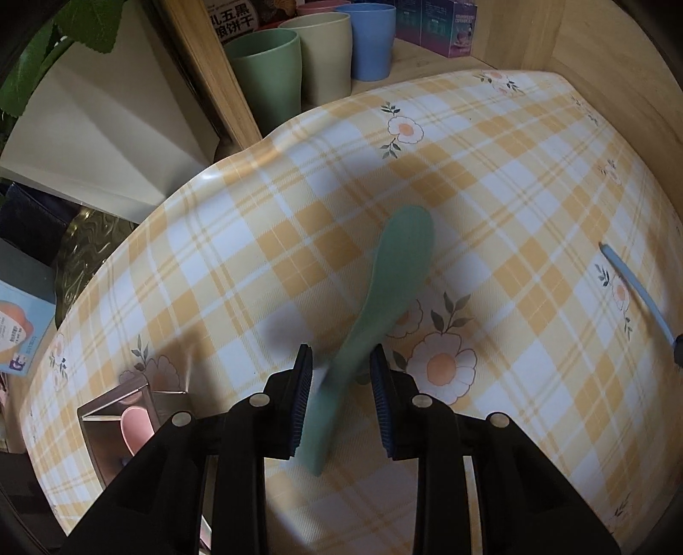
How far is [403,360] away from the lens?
0.127 meters

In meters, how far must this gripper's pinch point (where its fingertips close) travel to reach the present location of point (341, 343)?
0.005

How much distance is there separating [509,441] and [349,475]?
0.295ft

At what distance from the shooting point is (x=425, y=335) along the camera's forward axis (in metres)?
0.130

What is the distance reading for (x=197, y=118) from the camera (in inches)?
6.49

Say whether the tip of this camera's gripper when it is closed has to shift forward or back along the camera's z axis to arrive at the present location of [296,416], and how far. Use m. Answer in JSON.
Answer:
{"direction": "back", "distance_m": 0.055}

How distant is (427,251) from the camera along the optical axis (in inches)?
5.62

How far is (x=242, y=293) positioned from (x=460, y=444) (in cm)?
13.5

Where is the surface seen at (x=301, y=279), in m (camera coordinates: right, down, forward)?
(-0.022, -0.003, 0.148)

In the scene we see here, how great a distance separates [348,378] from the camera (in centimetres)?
12.3

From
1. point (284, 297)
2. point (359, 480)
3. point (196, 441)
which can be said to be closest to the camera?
point (196, 441)

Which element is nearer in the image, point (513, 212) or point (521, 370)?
point (521, 370)

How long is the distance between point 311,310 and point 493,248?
0.116 metres

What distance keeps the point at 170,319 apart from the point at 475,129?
0.283 meters

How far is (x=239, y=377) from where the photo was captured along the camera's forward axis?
13.3cm

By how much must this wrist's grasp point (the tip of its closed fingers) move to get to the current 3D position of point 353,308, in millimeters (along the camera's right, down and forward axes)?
(8, -22, 8)

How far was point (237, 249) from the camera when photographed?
0.157 m

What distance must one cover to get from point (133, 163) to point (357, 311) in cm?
18.4

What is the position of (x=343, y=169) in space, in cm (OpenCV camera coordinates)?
(0.2, -7.8, 16.8)

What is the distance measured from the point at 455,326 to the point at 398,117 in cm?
16.9

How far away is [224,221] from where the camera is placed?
0.162 metres

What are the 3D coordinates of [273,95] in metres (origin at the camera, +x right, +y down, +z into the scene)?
(-0.054, -0.154, 0.169)

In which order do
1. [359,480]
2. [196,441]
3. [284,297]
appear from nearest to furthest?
[196,441]
[359,480]
[284,297]

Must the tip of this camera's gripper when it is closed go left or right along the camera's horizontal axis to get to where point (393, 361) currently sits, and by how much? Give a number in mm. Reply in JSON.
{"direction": "right", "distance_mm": 27}

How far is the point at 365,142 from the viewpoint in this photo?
174mm

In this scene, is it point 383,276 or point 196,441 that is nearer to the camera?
point 196,441

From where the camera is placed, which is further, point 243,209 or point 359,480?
point 243,209
